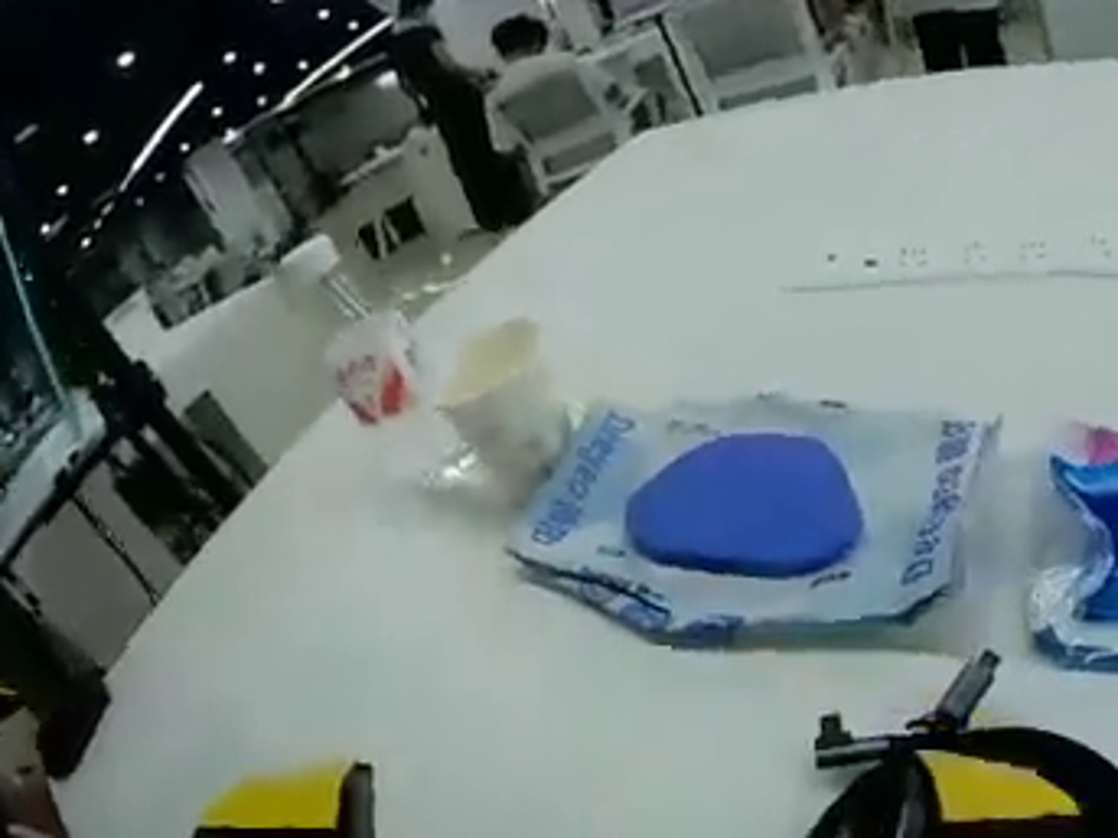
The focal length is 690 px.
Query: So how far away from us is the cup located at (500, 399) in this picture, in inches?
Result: 13.1 in, roughly.
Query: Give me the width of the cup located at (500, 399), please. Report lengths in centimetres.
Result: 5.1 cm or so.
